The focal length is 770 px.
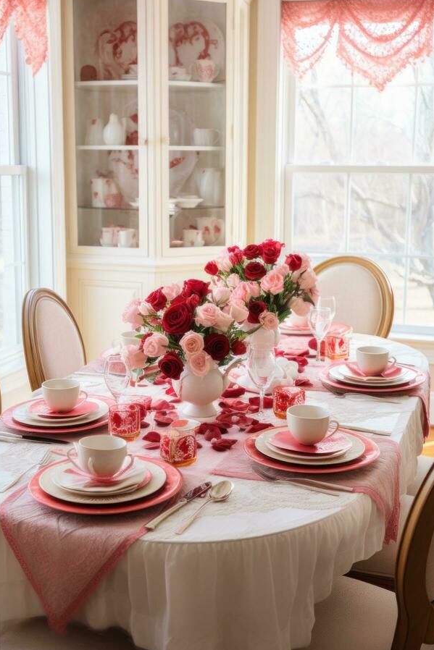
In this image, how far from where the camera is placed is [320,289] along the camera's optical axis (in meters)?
3.22

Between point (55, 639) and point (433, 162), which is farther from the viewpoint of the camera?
point (433, 162)

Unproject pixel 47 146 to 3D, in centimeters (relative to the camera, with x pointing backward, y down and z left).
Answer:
(-354, -82, 78)

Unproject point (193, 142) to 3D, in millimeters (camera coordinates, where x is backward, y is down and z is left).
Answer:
(-3799, -901, 118)

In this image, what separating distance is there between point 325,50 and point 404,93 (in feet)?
1.53

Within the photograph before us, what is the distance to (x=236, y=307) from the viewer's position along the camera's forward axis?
1.84 metres

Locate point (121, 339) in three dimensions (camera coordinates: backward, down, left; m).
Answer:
(-2.19, 0.04, 0.27)

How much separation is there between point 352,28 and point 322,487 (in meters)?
2.98

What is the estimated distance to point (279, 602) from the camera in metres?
1.31

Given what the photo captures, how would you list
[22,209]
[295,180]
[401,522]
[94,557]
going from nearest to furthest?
1. [94,557]
2. [401,522]
3. [22,209]
4. [295,180]

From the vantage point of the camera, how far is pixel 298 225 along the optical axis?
13.9 ft

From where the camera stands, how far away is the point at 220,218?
12.7 ft

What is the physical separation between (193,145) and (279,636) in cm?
288

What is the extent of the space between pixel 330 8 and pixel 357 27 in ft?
0.56

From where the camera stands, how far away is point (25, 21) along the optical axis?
10.8ft

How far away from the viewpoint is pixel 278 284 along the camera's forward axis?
2107 millimetres

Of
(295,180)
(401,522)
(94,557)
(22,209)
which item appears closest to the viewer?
(94,557)

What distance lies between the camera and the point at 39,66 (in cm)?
339

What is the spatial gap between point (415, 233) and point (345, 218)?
0.38m

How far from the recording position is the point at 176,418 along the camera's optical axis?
1.92 metres

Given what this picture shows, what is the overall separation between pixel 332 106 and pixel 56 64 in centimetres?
146

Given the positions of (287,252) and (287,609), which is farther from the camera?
(287,252)

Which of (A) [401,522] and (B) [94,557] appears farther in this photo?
(A) [401,522]
